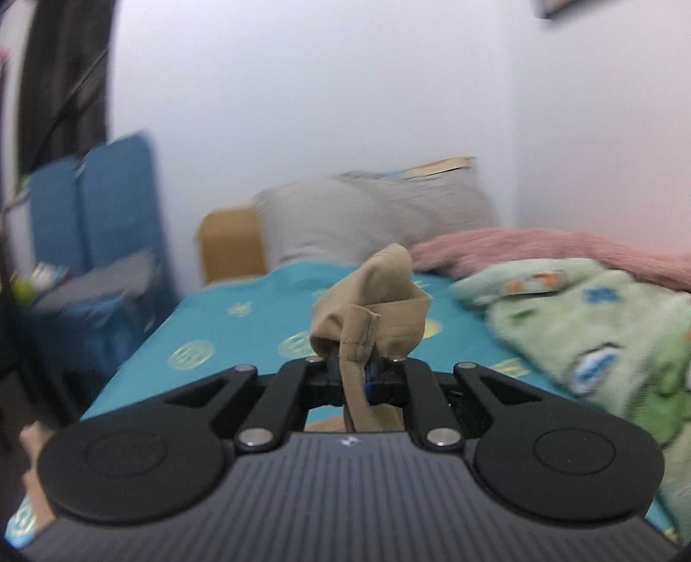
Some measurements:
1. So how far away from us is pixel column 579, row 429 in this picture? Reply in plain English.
49 millimetres.
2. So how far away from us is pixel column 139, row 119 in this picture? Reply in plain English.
916 millimetres.
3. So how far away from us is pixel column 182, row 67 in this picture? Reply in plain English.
872 millimetres.
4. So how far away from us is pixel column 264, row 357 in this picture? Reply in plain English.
485 millimetres.
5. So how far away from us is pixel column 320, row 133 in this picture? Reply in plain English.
979 millimetres.
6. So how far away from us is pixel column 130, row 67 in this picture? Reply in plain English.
843 millimetres.
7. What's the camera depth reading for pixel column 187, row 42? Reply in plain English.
841 millimetres, roughly.
